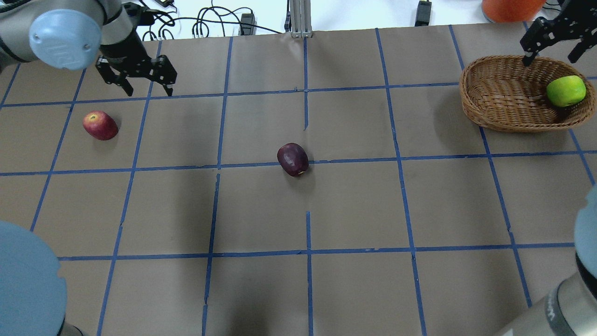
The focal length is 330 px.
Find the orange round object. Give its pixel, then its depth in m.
(499, 11), 1.102 m
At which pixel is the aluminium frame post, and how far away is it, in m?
(300, 10), 0.973 m
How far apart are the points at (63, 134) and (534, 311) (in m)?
1.166
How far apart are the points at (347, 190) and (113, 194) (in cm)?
62.6
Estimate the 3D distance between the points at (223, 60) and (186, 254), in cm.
60.7
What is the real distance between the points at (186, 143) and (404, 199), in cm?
61.9
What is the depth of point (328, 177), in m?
0.866
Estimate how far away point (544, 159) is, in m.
0.852
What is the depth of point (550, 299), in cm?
32.9
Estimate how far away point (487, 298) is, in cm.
72.4
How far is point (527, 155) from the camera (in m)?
0.861
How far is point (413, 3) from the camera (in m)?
1.216
